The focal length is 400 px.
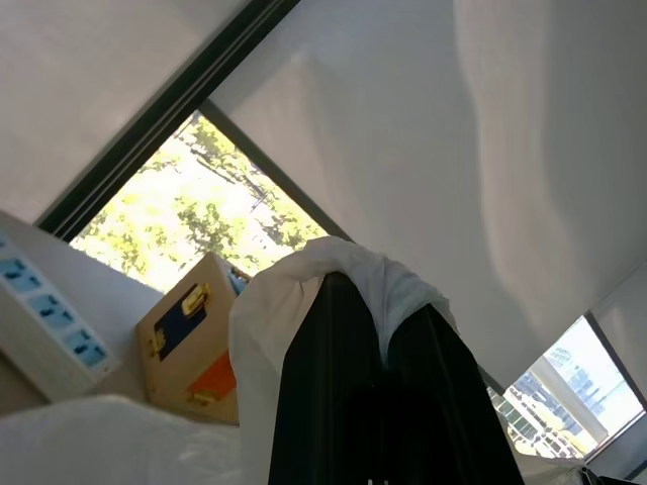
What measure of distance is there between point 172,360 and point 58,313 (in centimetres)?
12.8

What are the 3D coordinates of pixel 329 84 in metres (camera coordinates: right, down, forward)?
(0.010, -0.310, 0.770)

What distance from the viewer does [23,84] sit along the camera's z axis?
1.738ft

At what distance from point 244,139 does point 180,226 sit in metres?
0.228

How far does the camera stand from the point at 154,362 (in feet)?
1.460

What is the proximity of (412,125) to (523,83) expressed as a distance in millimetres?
287

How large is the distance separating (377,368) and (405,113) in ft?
2.776

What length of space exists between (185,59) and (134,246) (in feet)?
1.261

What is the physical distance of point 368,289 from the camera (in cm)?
8.0

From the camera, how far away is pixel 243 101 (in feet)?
2.425

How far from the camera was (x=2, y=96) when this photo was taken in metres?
0.523

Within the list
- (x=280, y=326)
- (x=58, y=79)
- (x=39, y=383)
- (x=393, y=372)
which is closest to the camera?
(x=393, y=372)

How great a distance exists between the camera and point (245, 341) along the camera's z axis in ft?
0.381

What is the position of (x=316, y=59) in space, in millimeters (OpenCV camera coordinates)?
(-13, -348, 746)

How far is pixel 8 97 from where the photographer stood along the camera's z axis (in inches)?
20.77

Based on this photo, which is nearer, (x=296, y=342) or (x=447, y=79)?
(x=296, y=342)

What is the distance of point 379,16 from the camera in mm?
745

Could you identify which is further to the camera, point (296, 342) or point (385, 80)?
point (385, 80)

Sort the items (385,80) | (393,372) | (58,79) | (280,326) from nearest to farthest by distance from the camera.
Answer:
1. (393,372)
2. (280,326)
3. (58,79)
4. (385,80)

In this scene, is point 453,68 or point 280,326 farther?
point 453,68

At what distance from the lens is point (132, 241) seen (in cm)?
80.2

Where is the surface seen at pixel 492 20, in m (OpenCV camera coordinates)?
(0.349, -0.462, 0.813)
